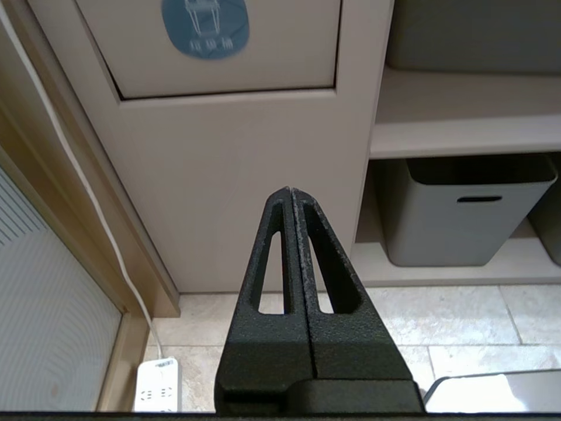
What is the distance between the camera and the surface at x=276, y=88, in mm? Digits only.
528
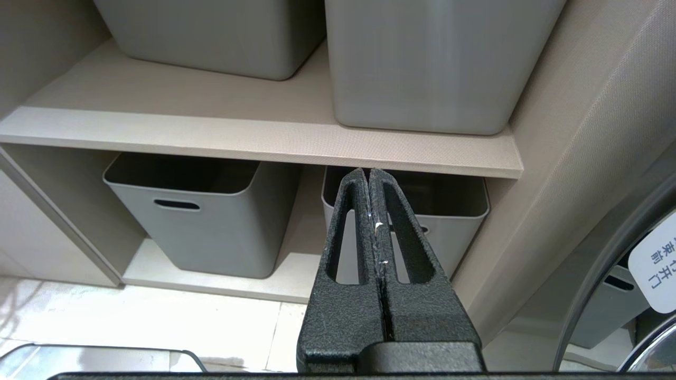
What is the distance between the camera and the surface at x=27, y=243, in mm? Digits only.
665
